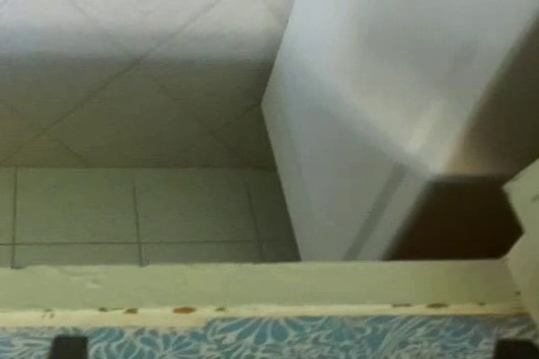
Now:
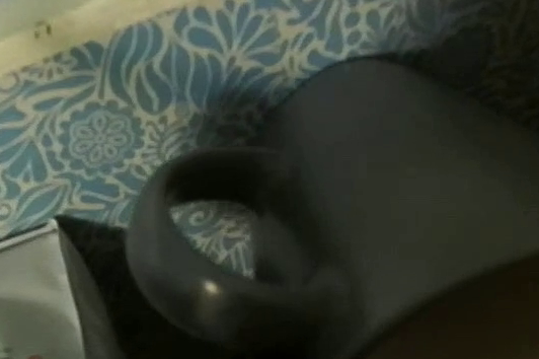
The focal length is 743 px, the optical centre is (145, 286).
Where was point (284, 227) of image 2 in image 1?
out of view
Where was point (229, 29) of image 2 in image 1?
[168, 343]
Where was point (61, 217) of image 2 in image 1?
out of view
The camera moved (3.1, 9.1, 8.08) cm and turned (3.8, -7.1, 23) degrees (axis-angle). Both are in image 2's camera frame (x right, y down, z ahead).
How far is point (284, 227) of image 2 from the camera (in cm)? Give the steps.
Match in image 1: out of view, so can't triangulate
Depth by eye ≈ 16.7 cm
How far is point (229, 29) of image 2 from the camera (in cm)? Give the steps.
Match in image 1: (168, 343)
Lens distortion: small
With the camera's turn undone = (168, 343) rotated by (-3.8, 7.1, -23) degrees = (290, 360)
Disparity in y = 360 − 29 = 331 px
Pixels from centre = 360 − 286 = 74 px
Depth = (focal length × move down − pixels from centre × move ahead) / disparity = (743 × 9.1 − 74 × 8.08) / 331 = (6761.3 − 597.92) / 331 = 6163.38 / 331 = 18.6 cm
